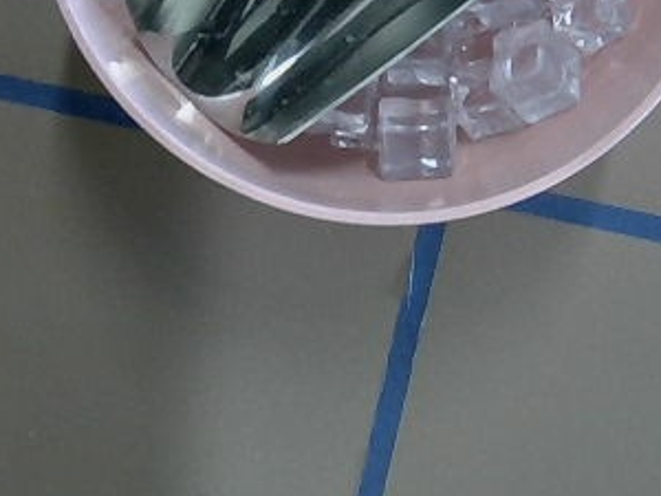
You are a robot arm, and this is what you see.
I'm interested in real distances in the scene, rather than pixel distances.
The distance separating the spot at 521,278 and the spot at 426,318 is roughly 3.9 centimetres.
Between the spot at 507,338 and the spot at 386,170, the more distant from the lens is the spot at 507,338.
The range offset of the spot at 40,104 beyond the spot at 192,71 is 5.9 centimetres.
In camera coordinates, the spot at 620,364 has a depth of 39.0 centimetres.
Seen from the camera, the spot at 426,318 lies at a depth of 38.7 centimetres.
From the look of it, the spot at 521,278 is 38.7 centimetres from the camera.
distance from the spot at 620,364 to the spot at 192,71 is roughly 19.5 centimetres
